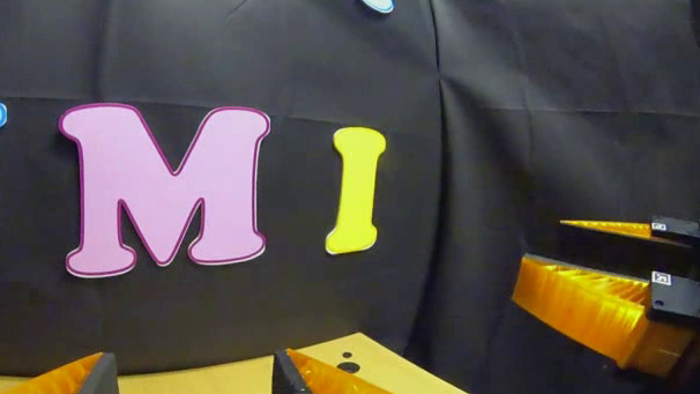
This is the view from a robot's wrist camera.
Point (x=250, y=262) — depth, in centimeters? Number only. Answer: 64.5
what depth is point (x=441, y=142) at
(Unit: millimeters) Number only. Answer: 1010
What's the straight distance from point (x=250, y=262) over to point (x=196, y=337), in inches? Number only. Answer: 7.5
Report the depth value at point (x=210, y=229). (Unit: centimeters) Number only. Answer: 57.8
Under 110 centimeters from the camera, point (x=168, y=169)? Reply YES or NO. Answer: YES
